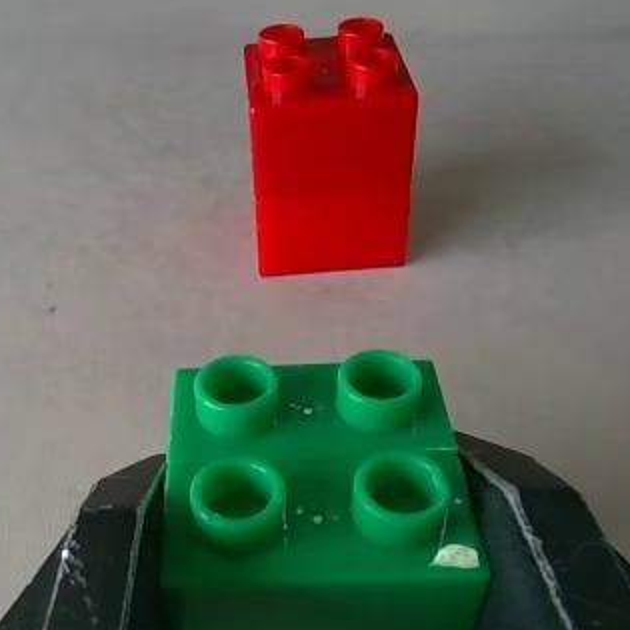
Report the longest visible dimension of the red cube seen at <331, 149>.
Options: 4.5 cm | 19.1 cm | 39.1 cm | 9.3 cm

4.5 cm

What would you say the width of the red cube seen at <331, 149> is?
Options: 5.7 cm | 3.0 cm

3.0 cm

